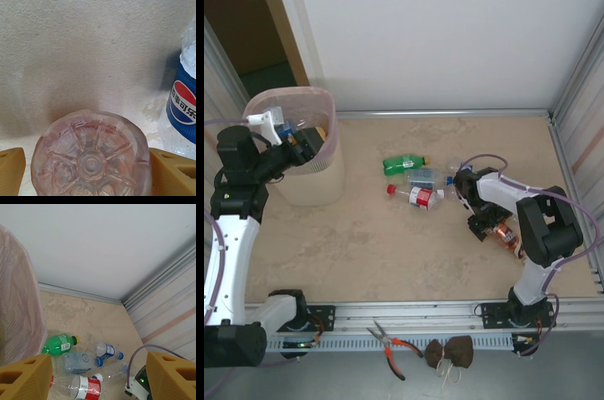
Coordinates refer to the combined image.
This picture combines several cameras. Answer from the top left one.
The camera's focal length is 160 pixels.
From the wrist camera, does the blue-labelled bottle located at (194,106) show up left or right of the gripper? right
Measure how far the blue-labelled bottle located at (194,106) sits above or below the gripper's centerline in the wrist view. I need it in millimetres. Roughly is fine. up 30 millimeters
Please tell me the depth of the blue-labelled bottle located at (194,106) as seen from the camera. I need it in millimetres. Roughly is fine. 84 millimeters
